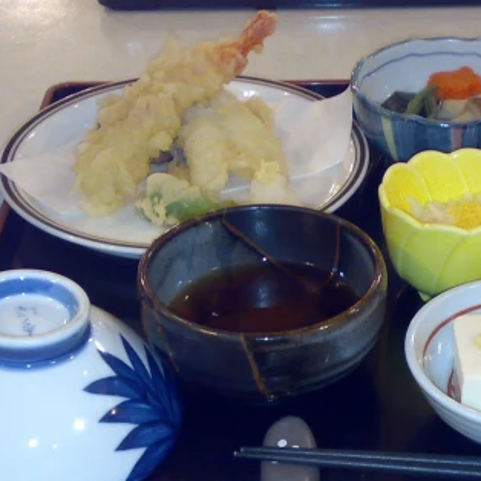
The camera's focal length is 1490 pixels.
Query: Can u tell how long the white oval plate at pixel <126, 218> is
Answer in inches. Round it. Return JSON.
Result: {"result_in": 7}
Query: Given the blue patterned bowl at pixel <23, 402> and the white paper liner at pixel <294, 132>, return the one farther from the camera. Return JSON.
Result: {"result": "white paper liner"}
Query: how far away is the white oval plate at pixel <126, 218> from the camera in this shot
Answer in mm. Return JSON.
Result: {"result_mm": 736}
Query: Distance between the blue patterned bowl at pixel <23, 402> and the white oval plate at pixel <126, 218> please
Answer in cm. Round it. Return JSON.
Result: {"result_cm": 18}
